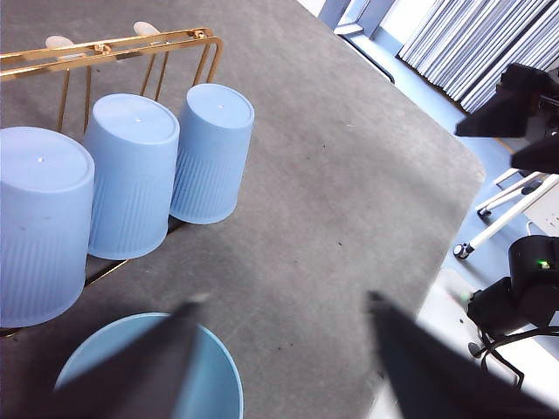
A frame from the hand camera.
**does the camera sit more than 0.2 m from the surface at column 113, row 19
Reply YES or NO.**
YES

**does the camera sit more than 0.2 m from the surface at column 527, row 133
Reply YES or NO.**
YES

**does the camera sit more than 1 m from the surface at column 398, row 147
Reply YES or NO.**
NO

**does the camera sit more than 1 m from the surface at column 285, row 306
Reply YES or NO.**
NO

